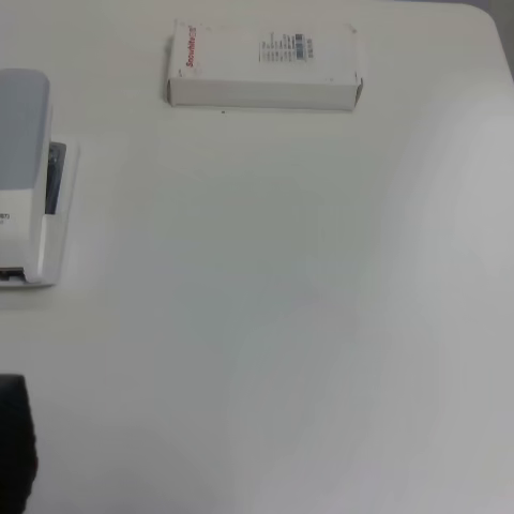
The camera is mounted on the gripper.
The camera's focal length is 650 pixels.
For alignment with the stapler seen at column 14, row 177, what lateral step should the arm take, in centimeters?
Close to 16.2 cm left.
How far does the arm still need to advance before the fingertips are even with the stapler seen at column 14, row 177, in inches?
About 11.4 in along the axis.
